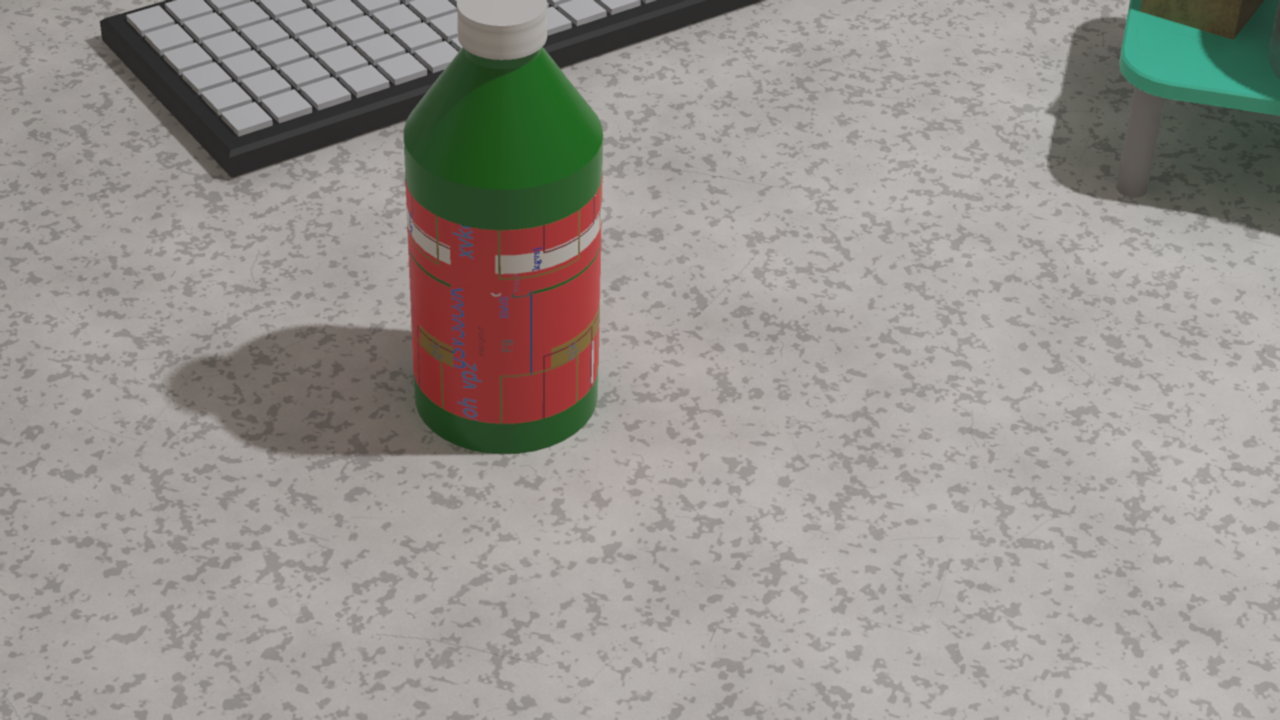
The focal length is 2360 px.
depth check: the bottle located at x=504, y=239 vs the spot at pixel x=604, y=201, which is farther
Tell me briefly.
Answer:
That would be the spot at pixel x=604, y=201.
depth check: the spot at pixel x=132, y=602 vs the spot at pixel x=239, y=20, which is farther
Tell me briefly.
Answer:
That would be the spot at pixel x=239, y=20.
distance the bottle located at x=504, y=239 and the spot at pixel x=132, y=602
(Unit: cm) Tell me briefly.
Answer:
17.7 centimetres or so.
